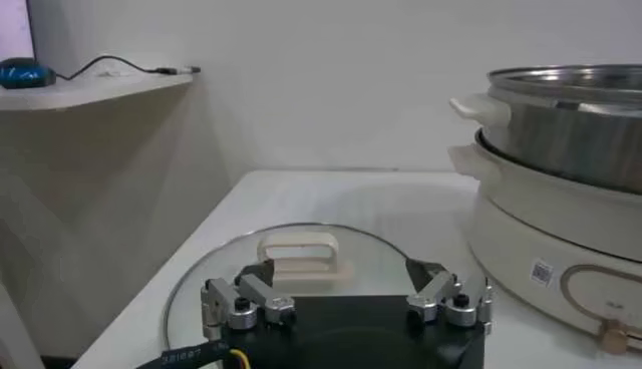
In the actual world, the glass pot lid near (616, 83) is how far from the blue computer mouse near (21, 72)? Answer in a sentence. The blue computer mouse near (21, 72) lies at a distance from the glass pot lid near (616, 83) of about 31.1 in.
